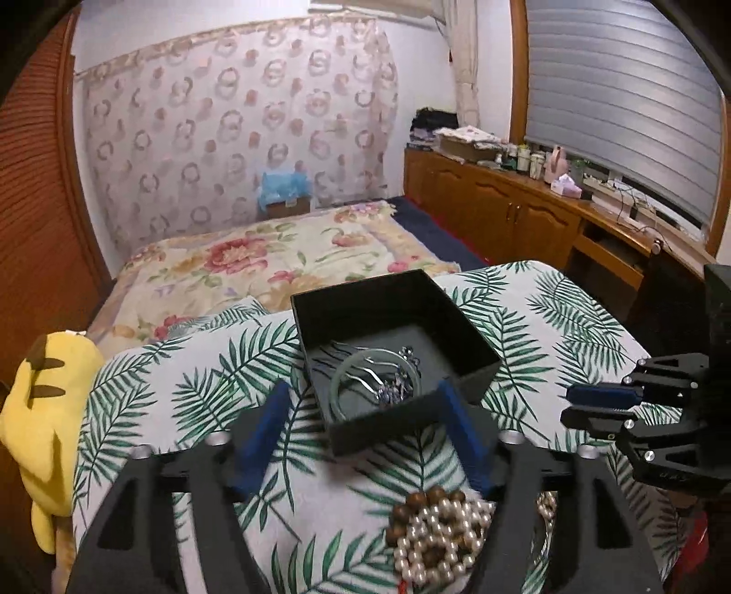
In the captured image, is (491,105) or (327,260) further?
(491,105)

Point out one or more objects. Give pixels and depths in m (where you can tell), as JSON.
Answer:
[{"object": "pale green bangle", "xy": [338, 379]}, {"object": "black box", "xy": [475, 347], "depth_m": 0.203}, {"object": "leaf-print table", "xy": [192, 393], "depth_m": 0.215}]

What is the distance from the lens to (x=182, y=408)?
0.20m

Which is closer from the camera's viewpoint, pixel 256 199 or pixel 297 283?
pixel 297 283

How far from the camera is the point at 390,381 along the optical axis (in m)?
0.22

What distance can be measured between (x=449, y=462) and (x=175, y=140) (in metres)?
2.08

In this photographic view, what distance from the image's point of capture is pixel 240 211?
176.9cm

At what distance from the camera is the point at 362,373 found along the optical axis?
0.753ft

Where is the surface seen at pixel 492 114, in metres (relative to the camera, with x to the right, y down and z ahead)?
(0.915, -1.414, 1.500)

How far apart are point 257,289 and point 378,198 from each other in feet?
5.04

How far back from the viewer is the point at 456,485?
0.529 ft

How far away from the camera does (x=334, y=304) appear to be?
25.0 cm

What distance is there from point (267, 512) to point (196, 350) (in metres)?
0.18

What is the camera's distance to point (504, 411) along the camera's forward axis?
0.672ft

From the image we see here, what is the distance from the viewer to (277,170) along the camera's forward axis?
173.0 cm

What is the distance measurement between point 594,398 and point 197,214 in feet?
6.97

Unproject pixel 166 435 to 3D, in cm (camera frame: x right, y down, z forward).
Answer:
(-16.9, 10.6, 17.8)

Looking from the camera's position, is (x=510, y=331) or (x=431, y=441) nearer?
(x=431, y=441)
